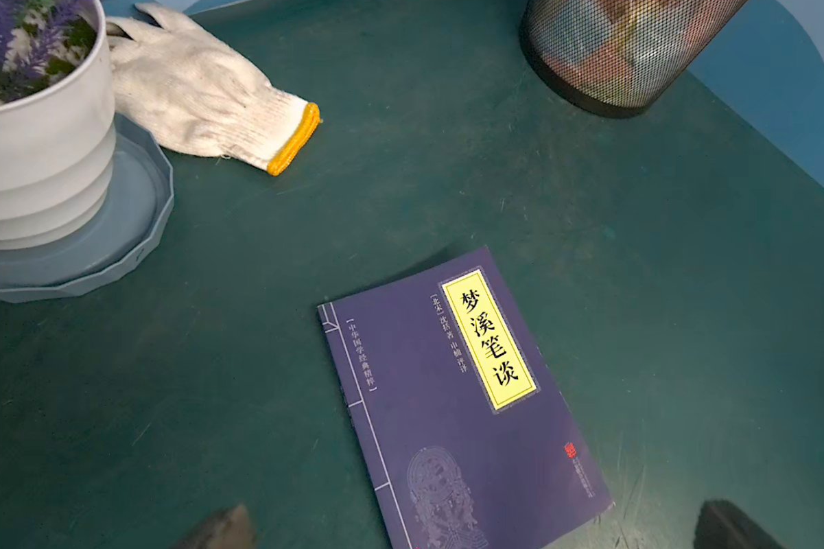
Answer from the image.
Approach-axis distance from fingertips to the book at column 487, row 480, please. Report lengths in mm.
128 millimeters ahead.
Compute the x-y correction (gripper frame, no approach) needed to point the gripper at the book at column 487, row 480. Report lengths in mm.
Move 6 millimeters to the right and 172 millimeters down.
